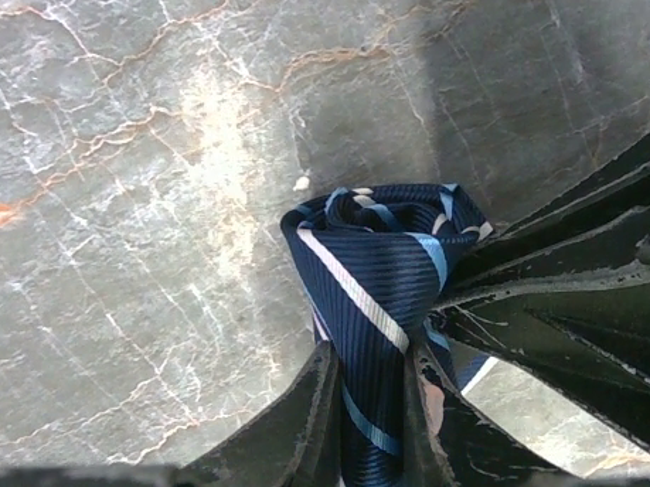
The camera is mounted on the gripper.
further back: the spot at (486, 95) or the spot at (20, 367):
the spot at (20, 367)
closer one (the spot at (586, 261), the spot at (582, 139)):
the spot at (586, 261)
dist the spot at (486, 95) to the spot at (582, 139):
3 cm
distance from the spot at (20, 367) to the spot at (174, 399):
5 cm
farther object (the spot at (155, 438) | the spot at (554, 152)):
the spot at (155, 438)
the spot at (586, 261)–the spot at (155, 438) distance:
15 cm
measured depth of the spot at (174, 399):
19 cm
